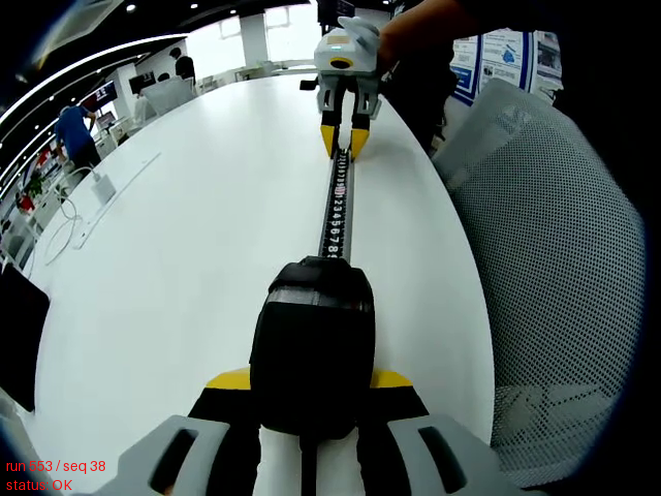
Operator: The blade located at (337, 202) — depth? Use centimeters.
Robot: 22.4 cm.
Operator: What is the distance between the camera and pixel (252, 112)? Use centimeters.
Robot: 48.7 cm.
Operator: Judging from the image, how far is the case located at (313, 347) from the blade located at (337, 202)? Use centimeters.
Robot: 18.0 cm.
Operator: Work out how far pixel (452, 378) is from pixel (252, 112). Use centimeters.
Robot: 67.5 cm.
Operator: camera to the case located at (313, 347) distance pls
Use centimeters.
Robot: 6.9 cm.
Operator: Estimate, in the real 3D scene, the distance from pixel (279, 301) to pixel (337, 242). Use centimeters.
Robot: 12.8 cm.
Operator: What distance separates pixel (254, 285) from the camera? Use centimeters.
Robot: 17.4 cm.
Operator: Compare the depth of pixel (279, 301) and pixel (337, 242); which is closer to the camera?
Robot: Pixel (279, 301).
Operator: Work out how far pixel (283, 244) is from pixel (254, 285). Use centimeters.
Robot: 4.8 cm.
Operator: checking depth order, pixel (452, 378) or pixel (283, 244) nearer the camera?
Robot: Pixel (452, 378).
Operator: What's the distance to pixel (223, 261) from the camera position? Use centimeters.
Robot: 18.9 cm.
